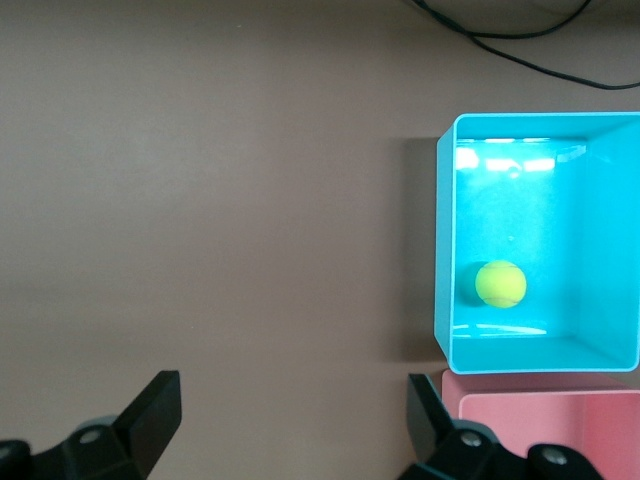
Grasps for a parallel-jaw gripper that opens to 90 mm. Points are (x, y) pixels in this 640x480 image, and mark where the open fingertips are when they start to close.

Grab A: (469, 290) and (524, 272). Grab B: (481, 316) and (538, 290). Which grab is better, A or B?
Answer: A

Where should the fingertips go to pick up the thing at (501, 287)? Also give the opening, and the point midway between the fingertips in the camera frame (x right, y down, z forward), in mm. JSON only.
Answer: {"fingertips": [[484, 309], [510, 255]], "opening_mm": 84, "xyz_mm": [245, 58, 540]}

